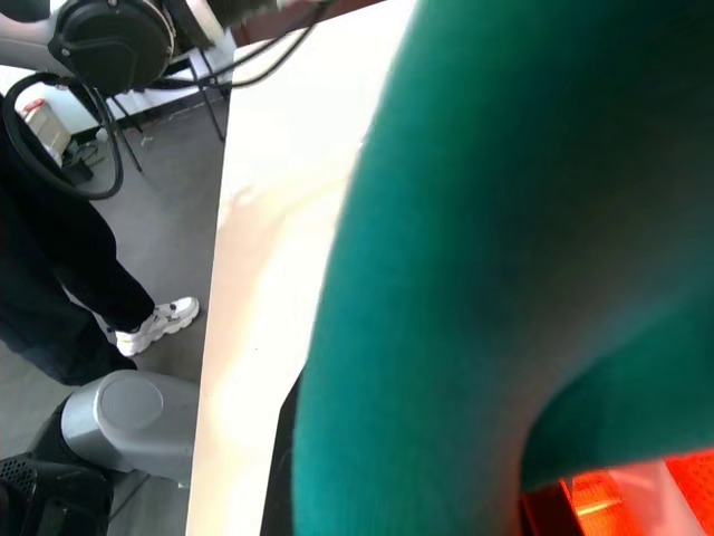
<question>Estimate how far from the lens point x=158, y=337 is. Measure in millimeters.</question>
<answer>approx. 1308 millimetres</answer>
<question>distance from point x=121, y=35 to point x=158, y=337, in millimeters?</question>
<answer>approx. 1188 millimetres</answer>
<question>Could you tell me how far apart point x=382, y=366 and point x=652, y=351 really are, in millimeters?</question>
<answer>approx. 41 millimetres</answer>
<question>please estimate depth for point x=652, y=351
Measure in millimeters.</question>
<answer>approx. 65 millimetres</answer>
